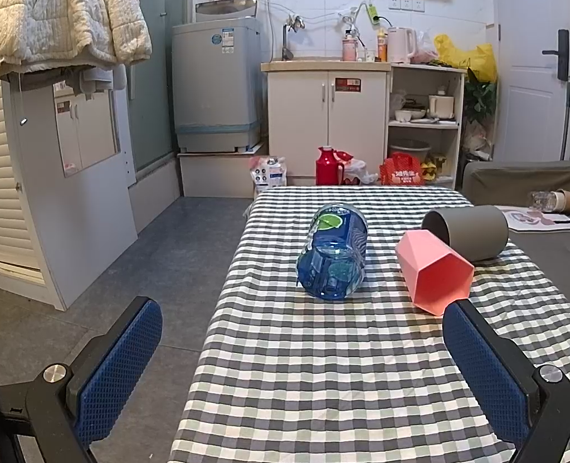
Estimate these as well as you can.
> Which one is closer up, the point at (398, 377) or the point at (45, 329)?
The point at (398, 377)
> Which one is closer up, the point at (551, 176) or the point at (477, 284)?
The point at (477, 284)
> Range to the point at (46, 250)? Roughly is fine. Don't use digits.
Nine hundred eighty millimetres
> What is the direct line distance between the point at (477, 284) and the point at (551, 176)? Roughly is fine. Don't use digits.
Nine hundred eighty-two millimetres
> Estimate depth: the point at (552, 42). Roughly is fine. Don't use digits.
One thousand one hundred eight millimetres
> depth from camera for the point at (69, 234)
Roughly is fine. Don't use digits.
One thousand one hundred two millimetres
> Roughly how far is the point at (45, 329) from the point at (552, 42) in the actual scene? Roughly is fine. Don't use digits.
Two thousand five hundred seventeen millimetres
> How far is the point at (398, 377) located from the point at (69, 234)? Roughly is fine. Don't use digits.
One thousand two hundred forty-one millimetres
